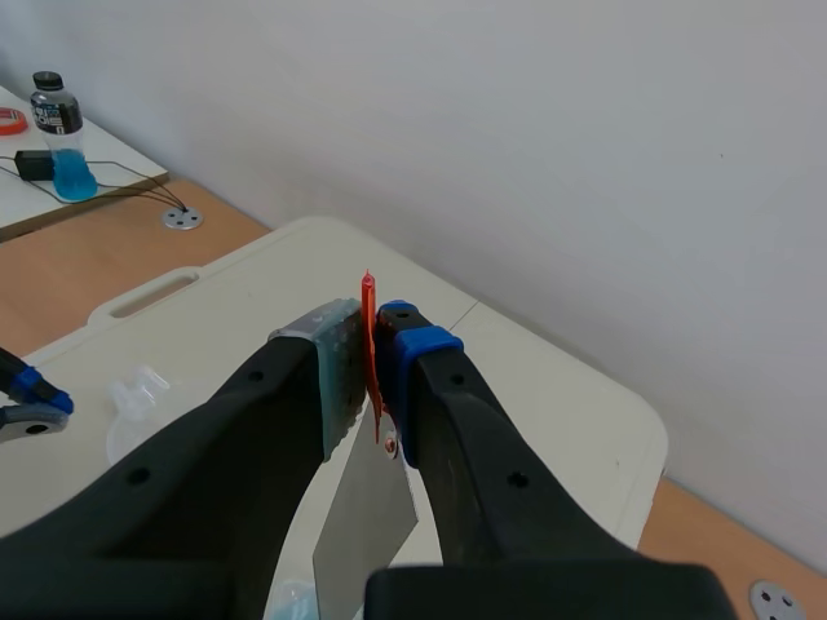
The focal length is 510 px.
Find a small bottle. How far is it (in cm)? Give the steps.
Position in the image: (56, 109)
Endpoints: (44, 71), (82, 199)
Apparent size = sqrt((82 - 44)^2 + (199 - 71)^2) = 134 px
Actual size ≈ 22.3 cm
Depth = focal length * actual size / apparent size = 510 * 22.3 / 134 = 84.9 cm
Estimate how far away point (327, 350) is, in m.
0.106
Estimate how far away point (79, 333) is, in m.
0.487
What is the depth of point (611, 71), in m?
0.561
